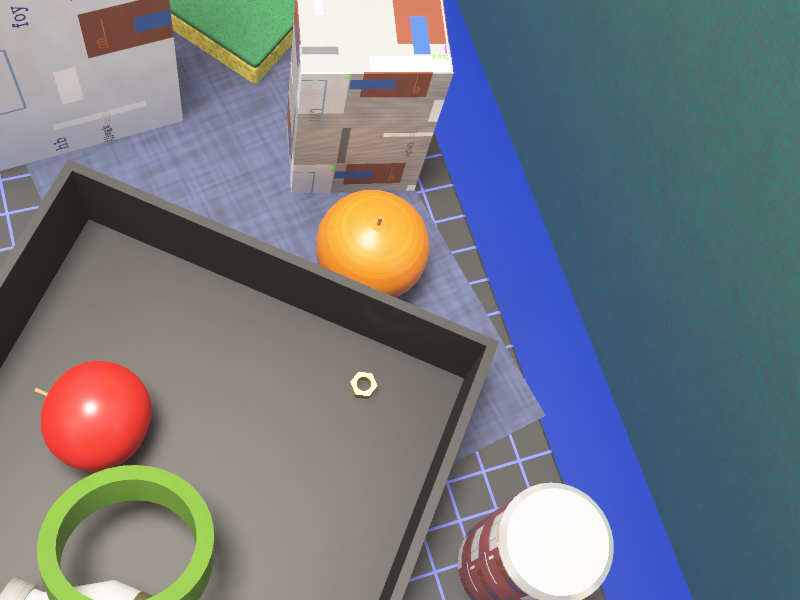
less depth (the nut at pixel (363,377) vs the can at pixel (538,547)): The can.
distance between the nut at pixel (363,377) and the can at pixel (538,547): 19.0 centimeters.
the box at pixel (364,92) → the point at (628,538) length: 88.6 centimeters.
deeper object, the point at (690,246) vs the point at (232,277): The point at (690,246).
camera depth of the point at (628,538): 131.6 centimeters.
